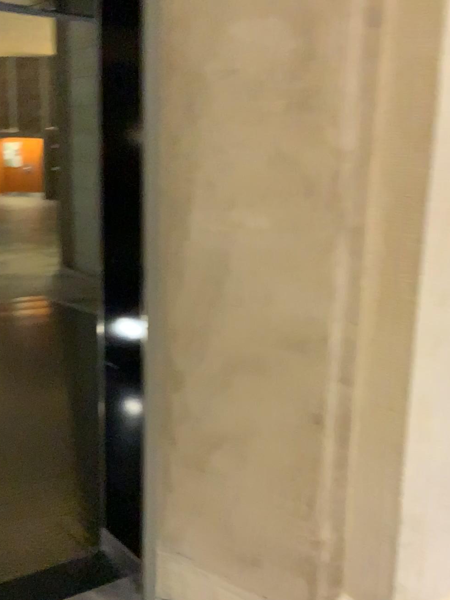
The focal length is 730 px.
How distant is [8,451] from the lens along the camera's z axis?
3.67 metres

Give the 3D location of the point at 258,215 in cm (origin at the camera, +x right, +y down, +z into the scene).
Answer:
(9, -22, 194)

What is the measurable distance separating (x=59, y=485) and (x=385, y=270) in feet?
6.82

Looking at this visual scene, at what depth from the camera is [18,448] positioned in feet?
12.2

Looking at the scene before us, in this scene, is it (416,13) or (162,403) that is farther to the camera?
(162,403)

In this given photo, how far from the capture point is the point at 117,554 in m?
2.63

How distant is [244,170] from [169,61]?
398 millimetres

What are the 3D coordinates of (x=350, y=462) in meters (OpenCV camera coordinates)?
(0.33, 0.43, 1.94)

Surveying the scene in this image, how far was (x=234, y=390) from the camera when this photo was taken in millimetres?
2082

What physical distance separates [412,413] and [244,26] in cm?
107

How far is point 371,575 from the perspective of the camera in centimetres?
197

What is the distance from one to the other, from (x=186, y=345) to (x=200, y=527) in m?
0.57

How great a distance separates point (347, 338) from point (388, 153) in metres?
0.47

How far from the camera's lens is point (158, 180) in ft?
6.95

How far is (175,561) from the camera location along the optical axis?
2.34 m

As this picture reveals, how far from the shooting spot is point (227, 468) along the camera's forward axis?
2144 millimetres

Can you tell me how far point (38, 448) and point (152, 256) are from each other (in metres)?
1.97

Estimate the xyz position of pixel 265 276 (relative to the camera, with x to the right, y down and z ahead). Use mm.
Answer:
(107, -61, 1954)

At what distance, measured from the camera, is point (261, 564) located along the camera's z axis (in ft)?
6.93
